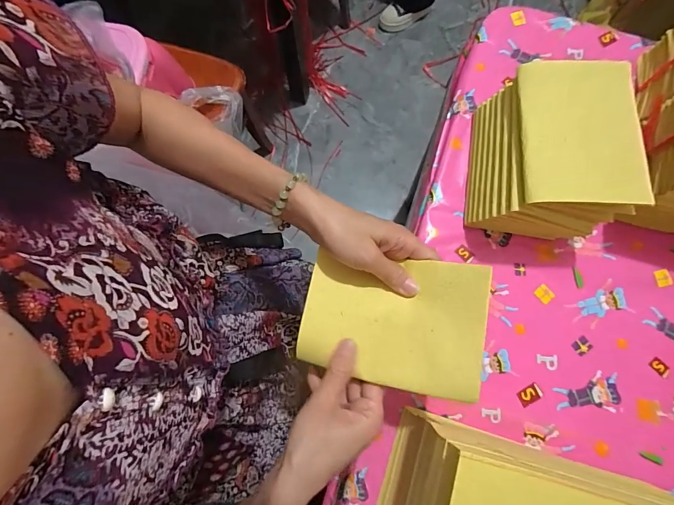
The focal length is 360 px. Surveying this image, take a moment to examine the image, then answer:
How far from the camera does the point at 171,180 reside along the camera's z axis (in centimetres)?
68.7

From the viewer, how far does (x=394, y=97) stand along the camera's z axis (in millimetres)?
1326

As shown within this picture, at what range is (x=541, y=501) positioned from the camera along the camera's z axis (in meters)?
0.254

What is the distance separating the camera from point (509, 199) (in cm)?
37.6

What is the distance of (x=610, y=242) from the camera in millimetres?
446

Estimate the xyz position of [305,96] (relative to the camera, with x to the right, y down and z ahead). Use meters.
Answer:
(-0.121, -0.590, 1.344)

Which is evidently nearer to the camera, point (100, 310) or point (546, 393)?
point (100, 310)

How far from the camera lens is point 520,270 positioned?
1.461ft

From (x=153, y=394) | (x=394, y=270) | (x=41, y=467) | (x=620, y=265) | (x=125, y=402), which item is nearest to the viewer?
(x=41, y=467)

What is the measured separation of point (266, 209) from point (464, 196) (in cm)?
26.1

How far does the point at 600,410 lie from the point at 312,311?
0.366 m

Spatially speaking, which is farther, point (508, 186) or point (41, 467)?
point (508, 186)

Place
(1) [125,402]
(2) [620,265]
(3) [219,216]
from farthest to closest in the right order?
(3) [219,216] > (2) [620,265] > (1) [125,402]

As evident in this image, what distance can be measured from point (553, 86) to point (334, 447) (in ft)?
1.342

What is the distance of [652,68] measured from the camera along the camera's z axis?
465 mm

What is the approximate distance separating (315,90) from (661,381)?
125.8 cm

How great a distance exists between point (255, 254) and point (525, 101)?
396mm

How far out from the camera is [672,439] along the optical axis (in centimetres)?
40.8

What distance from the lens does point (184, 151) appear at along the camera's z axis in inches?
13.26

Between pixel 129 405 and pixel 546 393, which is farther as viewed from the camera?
pixel 546 393

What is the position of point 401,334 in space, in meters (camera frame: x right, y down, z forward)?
(0.058, 0.073, 0.319)

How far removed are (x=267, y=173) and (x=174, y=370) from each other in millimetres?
180

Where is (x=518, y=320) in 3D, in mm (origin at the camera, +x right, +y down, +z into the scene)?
(223, 83, 438)
